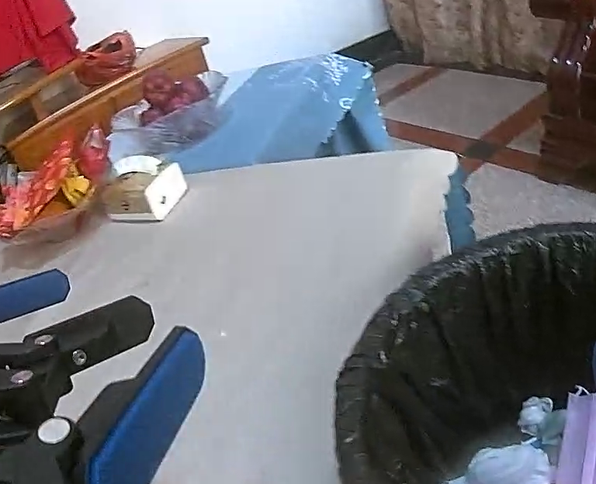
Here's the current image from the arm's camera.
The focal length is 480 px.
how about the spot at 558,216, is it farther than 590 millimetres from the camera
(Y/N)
Y

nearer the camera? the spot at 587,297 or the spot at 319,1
It's the spot at 587,297.

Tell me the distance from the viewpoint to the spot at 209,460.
Close to 347 millimetres.

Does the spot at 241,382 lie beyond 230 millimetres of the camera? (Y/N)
Y

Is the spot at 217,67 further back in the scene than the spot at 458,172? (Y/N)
Y

